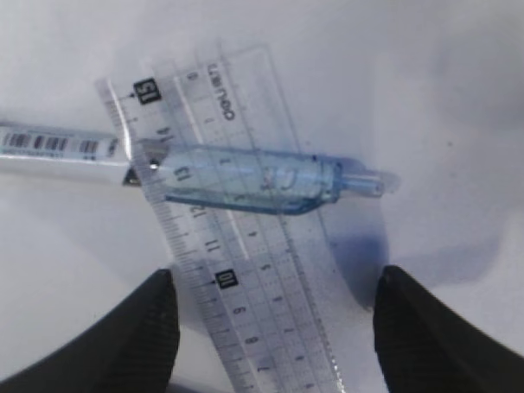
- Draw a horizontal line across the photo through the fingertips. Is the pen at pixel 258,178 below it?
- No.
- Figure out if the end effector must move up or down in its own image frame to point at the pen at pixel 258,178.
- Up.
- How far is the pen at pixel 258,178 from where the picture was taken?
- Roughly 10.3 centimetres.
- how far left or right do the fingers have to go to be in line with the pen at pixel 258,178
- Left by 0.4 centimetres.
